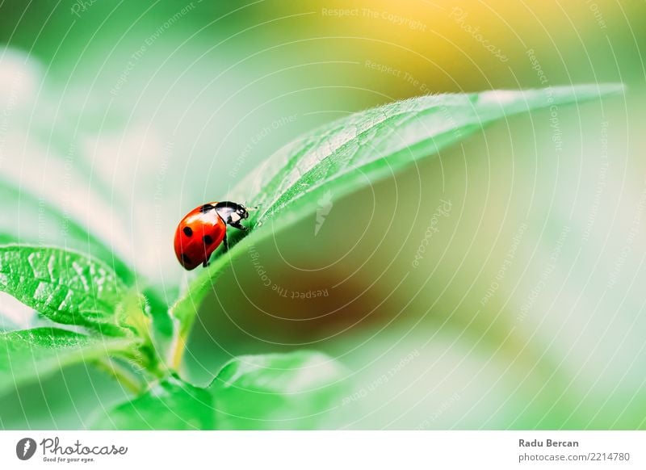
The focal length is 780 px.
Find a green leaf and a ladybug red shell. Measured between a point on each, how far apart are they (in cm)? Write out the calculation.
Green leaf: at (365, 161), depth ≈ 5.6 cm
Ladybug red shell: at (206, 232), depth ≈ 6.1 cm
Offset across the image ≈ 1.3 cm
Depth offset = 6.1 − 5.6 = 0.5 cm
Total distance = √(offset across the image² + depth offset²) = √(1.3² + 0.5²) = 1.4 cm
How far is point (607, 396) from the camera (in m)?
0.068
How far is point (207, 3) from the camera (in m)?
0.069
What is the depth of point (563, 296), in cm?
6.9
